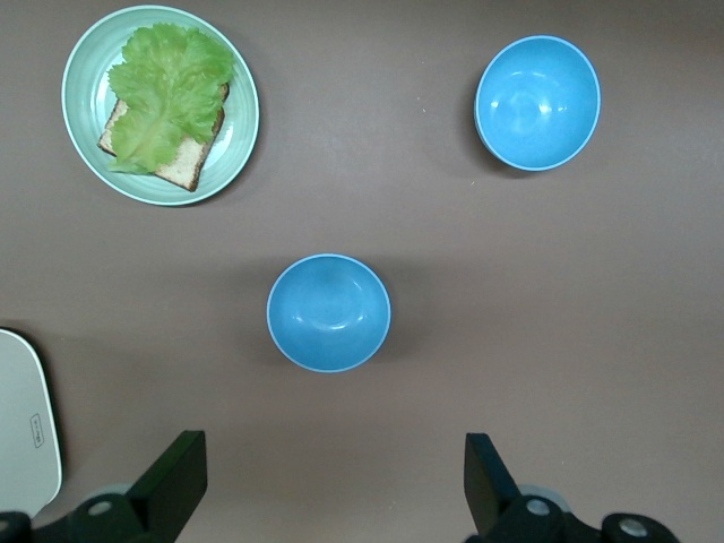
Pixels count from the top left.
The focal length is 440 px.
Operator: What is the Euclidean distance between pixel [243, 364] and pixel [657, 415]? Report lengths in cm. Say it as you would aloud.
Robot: Fifty-five centimetres
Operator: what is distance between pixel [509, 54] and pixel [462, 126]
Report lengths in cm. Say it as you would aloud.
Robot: Eight centimetres
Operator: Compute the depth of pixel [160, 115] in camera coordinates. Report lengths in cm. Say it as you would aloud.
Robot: Forty-five centimetres
